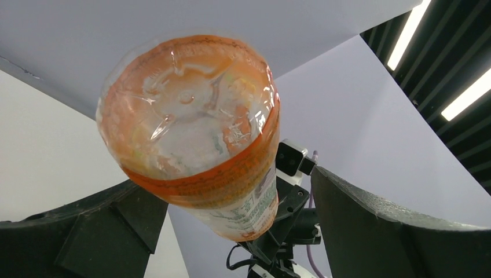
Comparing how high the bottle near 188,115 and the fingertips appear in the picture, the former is higher.
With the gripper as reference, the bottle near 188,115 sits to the left.
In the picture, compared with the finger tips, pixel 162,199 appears lower.
